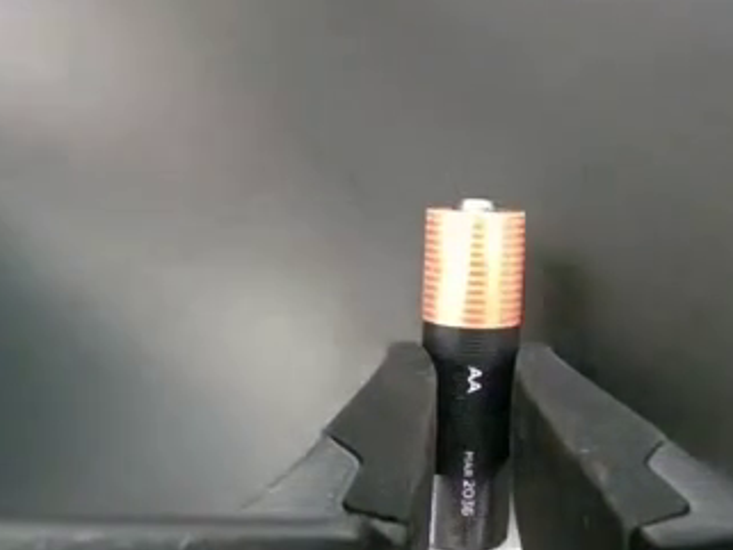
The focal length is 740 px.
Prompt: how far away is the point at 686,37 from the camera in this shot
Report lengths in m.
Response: 0.138

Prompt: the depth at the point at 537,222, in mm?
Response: 145

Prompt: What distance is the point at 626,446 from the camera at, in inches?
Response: 2.8

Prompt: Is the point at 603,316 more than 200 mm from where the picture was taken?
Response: no

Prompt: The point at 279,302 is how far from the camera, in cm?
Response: 16.5

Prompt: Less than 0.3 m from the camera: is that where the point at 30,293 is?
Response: yes

